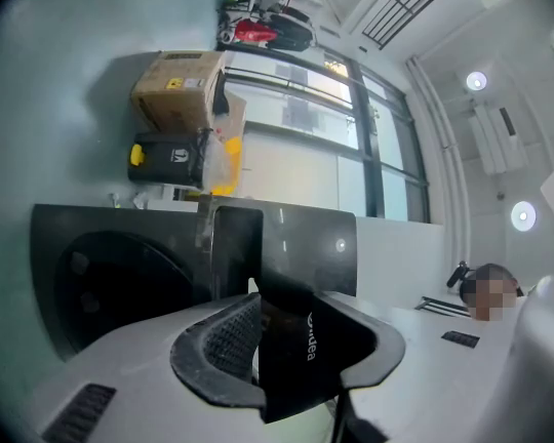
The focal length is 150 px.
| the point at (387, 211) depth value | 7.0ft |
| dist the point at (387, 211) to the point at (414, 121) | 9.6ft |
| depth at the point at (319, 180) | 6.0ft |
| measured depth of the point at (262, 135) | 5.4ft |
| straight-line distance the point at (262, 135) to the point at (399, 158) | 8.7ft |
| est. distance the point at (319, 180) to the point at (325, 122) | 3.0ft |
